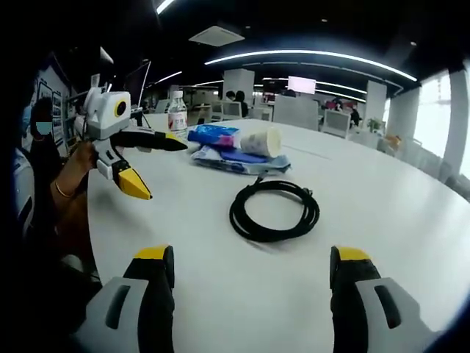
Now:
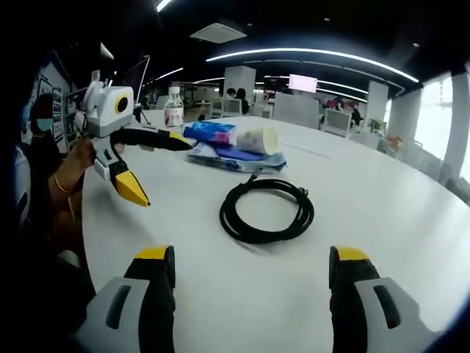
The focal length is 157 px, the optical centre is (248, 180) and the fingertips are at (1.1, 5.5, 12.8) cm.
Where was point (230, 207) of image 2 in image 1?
[239, 207]
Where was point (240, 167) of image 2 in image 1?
[245, 169]
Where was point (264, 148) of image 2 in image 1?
[268, 151]
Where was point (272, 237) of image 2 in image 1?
[280, 236]
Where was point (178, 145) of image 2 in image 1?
[173, 146]
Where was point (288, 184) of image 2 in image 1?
[293, 185]
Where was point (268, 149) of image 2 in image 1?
[272, 152]
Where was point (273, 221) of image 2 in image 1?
[281, 220]
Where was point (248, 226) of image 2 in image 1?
[258, 226]
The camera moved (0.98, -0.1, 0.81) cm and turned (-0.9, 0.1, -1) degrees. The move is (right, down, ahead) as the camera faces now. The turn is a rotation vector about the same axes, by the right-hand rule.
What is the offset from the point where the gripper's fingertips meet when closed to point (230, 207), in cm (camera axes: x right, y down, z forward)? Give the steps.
Match in image 1: (239, 207)
Lens distortion: small
Corrected for the turn = (239, 207) rotated by (0.9, -0.1, 1) degrees = (238, 204)
Shift in x = 238 - 230 = 8 px, too small to triangulate
Estimated depth ≈ 19.6 cm
Right of the camera = (x - centre x) × depth / focal length = (230 - 248) × 19.6 / 157 = -2.2 cm
Down from the camera = (y - centre y) × depth / focal length = (207 - 180) × 19.6 / 157 = 3.4 cm
From the fingertips = (right, down, depth) - fingertips = (-2.2, 3.4, 19.6) - (1.1, 5.5, 12.8) = (-3.3, -2.1, 6.8) cm
Between the fingers? no
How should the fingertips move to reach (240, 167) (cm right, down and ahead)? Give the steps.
Match in image 1: (245, 169)
Lens distortion: small
Corrected for the turn = (245, 169) rotated by (0.9, -0.1, 1) degrees = (245, 166)
Shift in x = 245 - 240 = 5 px, too small to triangulate
Estimated depth ≈ 30.1 cm
Right of the camera = (x - centre x) × depth / focal length = (240 - 248) × 30.1 / 157 = -1.5 cm
Down from the camera = (y - centre y) × depth / focal length = (167 - 180) × 30.1 / 157 = -2.5 cm
From the fingertips = (right, down, depth) - fingertips = (-1.5, -2.5, 30.1) - (1.1, 5.5, 12.8) = (-2.6, -8.0, 17.3) cm
Between the fingers? no
